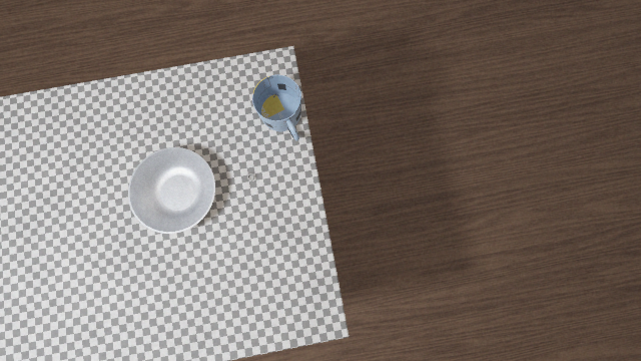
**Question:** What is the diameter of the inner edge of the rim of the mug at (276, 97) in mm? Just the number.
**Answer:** 86

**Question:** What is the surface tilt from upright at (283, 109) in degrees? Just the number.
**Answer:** 90

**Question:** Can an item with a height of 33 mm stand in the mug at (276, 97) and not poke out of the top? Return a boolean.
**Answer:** True

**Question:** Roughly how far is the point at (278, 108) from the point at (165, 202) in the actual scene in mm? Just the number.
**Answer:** 280

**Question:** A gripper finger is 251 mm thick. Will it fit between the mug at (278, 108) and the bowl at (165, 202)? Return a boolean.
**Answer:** False

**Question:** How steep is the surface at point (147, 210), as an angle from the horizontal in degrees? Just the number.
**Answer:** 46

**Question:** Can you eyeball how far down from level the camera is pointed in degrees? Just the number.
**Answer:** 79

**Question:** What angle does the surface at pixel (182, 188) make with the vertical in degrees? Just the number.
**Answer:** 90

